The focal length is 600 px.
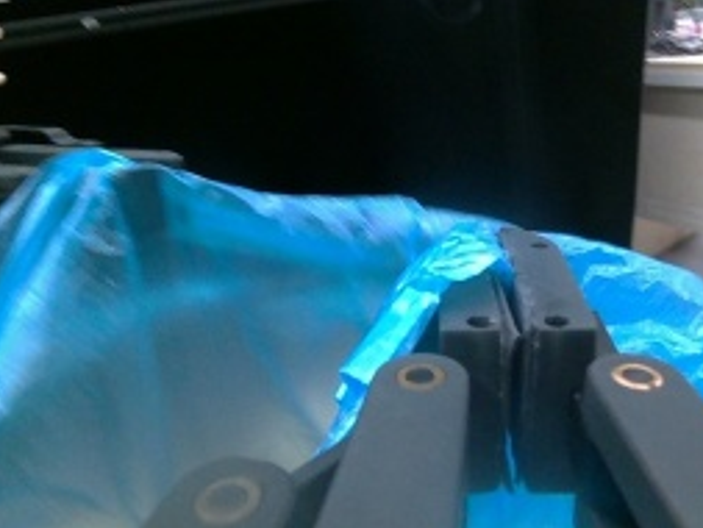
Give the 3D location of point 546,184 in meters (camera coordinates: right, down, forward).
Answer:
(0.584, -0.237, 1.745)

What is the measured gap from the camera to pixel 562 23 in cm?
149.8

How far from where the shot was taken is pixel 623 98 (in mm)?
1429

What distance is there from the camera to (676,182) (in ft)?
5.64

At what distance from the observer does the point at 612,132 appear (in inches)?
58.68

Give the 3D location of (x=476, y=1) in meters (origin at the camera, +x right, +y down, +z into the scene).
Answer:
(0.360, -0.758, 1.679)

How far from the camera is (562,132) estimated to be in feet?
5.32

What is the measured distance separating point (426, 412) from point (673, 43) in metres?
2.04

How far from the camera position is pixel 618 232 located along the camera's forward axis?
5.244 ft

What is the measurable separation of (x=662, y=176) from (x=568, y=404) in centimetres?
195.0

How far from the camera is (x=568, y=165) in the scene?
1647mm

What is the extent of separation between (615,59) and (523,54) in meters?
0.29

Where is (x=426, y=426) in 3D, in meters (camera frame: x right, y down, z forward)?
(0.008, 0.017, 0.063)

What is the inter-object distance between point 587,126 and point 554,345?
163.6cm

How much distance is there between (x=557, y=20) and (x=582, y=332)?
1650 mm

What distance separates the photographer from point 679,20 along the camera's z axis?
74.21 inches

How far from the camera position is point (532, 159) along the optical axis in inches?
68.62
